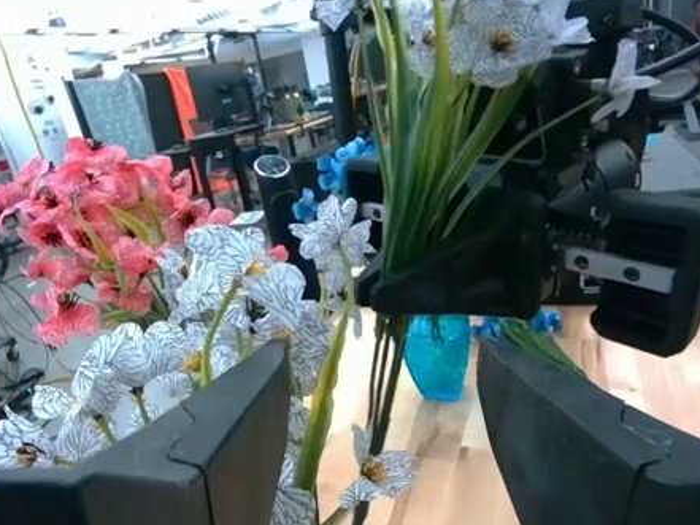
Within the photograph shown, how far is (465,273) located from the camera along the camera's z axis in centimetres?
21.8

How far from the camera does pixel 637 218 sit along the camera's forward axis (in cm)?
20.0

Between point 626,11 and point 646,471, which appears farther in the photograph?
point 626,11

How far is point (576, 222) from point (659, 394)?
42.0 centimetres

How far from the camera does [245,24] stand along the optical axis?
16.948 feet

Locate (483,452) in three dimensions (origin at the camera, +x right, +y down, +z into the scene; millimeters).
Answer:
(133, 190, 510)

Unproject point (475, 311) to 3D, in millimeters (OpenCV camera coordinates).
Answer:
(55, 22, 226)

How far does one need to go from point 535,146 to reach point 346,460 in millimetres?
406

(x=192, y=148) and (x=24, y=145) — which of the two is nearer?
(x=192, y=148)

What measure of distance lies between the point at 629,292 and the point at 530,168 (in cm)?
6.9

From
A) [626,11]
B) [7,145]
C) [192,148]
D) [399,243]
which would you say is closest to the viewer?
[399,243]

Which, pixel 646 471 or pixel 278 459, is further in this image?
pixel 278 459

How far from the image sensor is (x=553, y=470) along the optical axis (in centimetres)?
7.6

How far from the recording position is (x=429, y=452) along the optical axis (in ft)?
1.72

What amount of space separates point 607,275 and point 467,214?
0.204 feet

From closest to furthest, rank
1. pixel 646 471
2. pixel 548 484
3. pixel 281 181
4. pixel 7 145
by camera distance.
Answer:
pixel 646 471, pixel 548 484, pixel 281 181, pixel 7 145

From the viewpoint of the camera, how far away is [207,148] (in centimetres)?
429.3

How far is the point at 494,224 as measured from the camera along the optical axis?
21.9 centimetres

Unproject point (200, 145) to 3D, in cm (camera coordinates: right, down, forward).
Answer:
(-123.8, -97.3, 424.8)

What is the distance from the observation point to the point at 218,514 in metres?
0.06

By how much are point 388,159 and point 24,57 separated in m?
5.94

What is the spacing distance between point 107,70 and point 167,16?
2.719 feet

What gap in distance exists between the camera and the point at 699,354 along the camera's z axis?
594 mm
